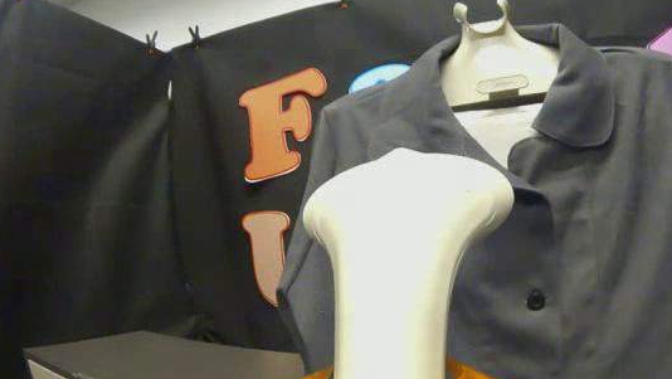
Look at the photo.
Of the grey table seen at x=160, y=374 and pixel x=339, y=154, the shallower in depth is pixel x=339, y=154.
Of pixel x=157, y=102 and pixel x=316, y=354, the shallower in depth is pixel x=316, y=354.
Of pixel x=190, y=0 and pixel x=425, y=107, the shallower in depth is pixel x=425, y=107.
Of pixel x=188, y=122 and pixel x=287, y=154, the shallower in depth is pixel x=287, y=154.
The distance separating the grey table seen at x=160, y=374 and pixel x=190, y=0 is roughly 221.6 cm.
